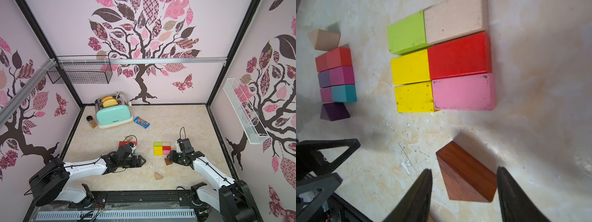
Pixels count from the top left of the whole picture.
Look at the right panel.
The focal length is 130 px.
Prompt: Would lining up on the purple triangle near <335, 111> mean heading right?
Response: No

Prompt: Under 0.01 m from my fingertips to the brown triangle near <465, 174>?
Response: No

Prompt: What's the forward offset of the purple triangle near <335, 111> from the fingertips along the tool axis?
Response: About 0.150 m

